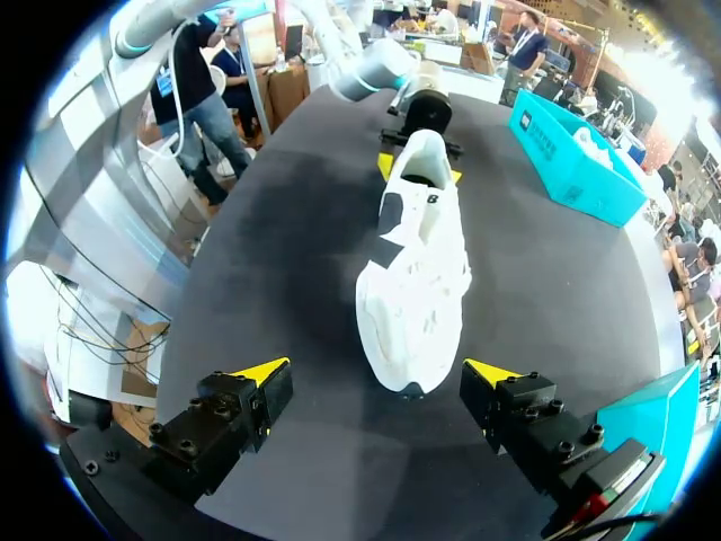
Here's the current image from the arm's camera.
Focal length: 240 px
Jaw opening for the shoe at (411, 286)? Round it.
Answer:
10 centimeters.
